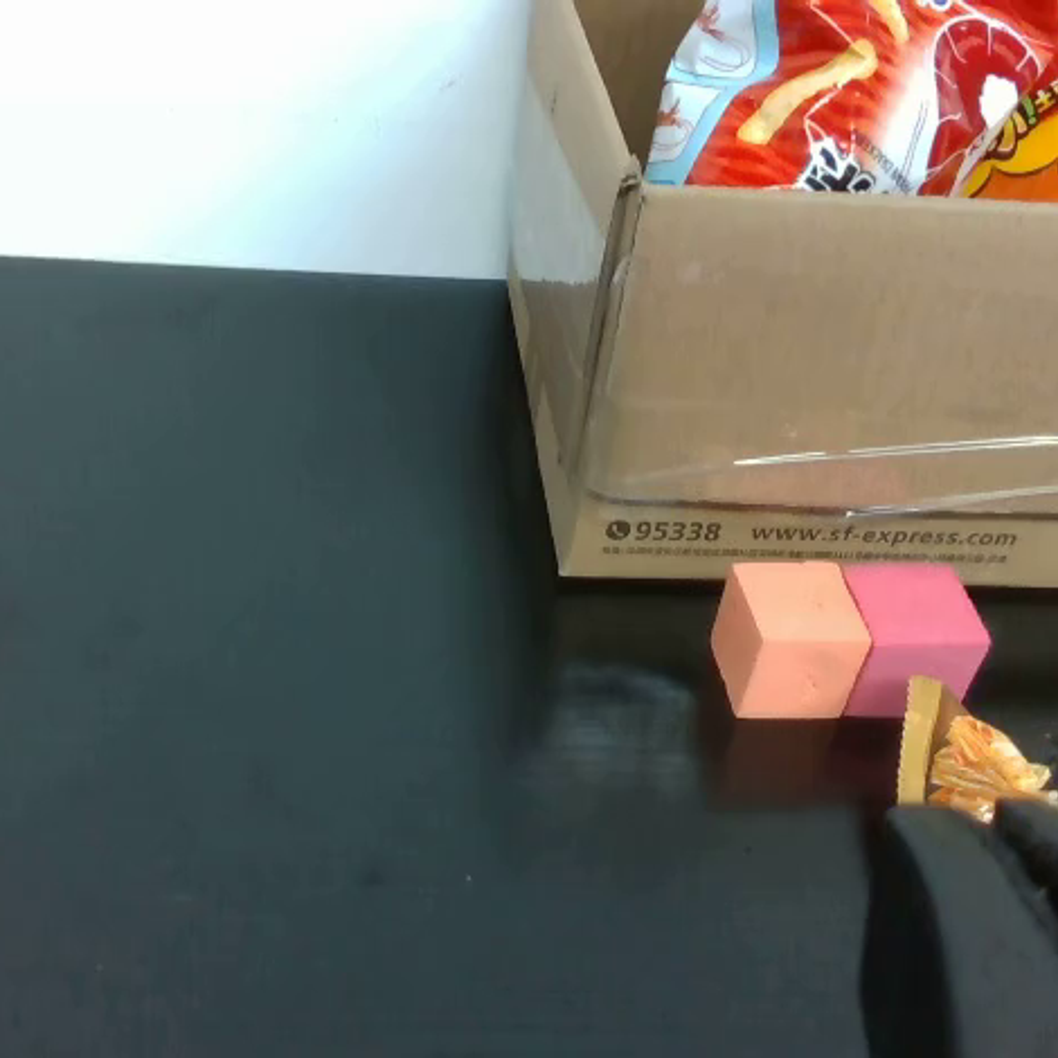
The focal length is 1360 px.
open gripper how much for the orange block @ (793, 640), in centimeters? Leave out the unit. 5.1
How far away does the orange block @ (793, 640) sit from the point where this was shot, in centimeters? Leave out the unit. 42.0
